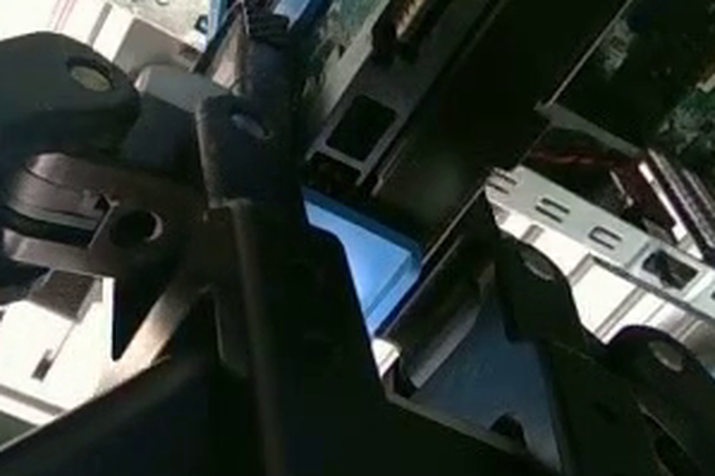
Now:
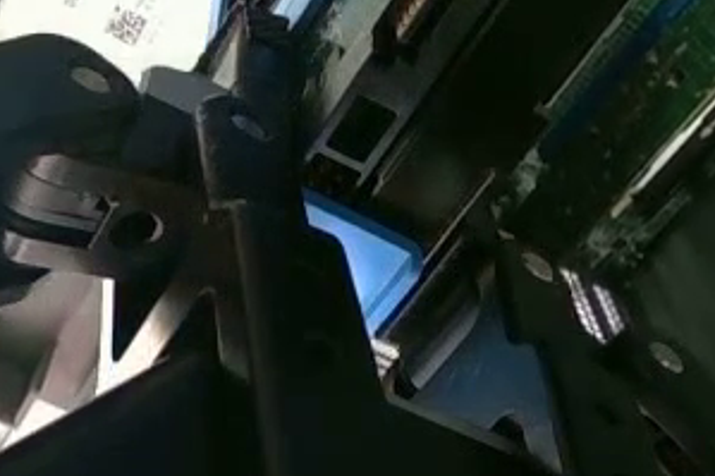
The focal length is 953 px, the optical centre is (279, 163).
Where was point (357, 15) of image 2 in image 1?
moved
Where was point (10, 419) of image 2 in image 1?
[71, 314]
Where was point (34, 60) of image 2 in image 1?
on the gripper
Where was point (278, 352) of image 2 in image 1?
on the gripper
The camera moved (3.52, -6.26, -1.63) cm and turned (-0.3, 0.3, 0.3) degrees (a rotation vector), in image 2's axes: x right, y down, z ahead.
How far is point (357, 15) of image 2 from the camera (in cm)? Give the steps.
Match in image 1: it moved, so can't triangulate
Depth ≈ 13.5 cm
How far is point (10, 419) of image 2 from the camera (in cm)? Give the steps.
Match in image 1: (71, 314)
Lens distortion: small
Without the rotation = (71, 314) rotated by (0.3, -0.3, -0.3) degrees = (67, 310)
Disparity in y = 310 - 419 = -109 px
Pixels from centre = 310 - 163 = 147 px
Depth = (focal length · move down - pixels from centre · move ahead) / disparity = (953 · (-6.26) - 147 · (-1.63)) / (-109) = (-5965.78 - (-239.61)) / (-109) = -5726.17 / (-109) = 52.5 cm
